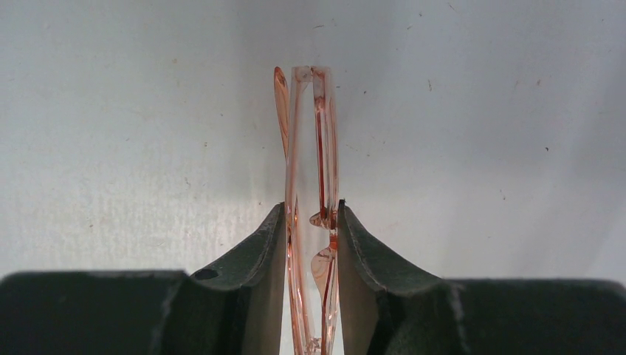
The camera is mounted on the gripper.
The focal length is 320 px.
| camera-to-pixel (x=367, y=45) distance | 16.5 cm |
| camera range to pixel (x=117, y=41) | 13.9 cm |
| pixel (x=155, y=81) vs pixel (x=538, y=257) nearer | pixel (x=155, y=81) |
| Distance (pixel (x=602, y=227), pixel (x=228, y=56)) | 30.2 cm |
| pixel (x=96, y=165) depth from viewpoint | 15.1 cm |
